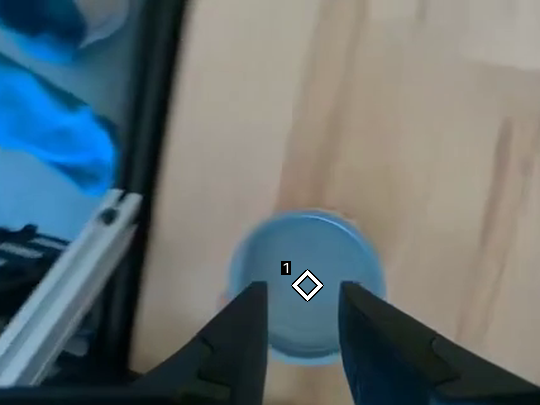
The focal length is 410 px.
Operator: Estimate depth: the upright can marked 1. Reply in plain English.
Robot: 6.5 inches.
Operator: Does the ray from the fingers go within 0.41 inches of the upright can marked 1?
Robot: No.
